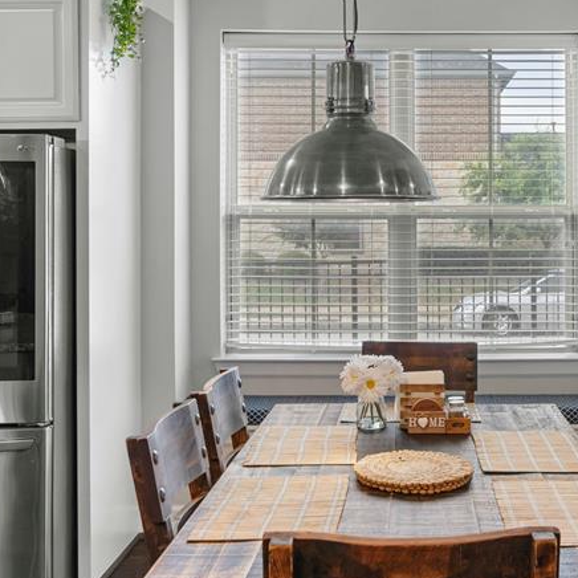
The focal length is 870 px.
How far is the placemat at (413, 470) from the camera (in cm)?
232.3
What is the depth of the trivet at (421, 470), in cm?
232.3
